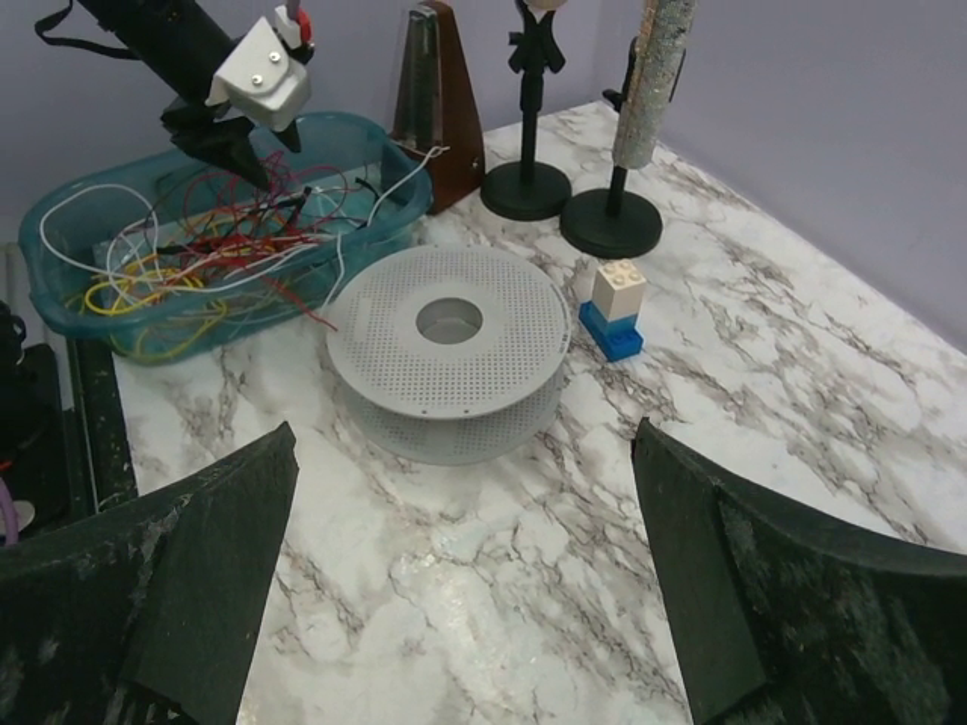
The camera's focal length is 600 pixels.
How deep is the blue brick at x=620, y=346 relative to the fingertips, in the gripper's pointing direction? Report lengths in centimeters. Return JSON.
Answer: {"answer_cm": 27.6}
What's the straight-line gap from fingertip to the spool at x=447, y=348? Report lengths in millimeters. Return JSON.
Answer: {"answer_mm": 322}
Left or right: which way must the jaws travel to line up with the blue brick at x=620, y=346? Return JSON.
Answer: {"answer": "right"}
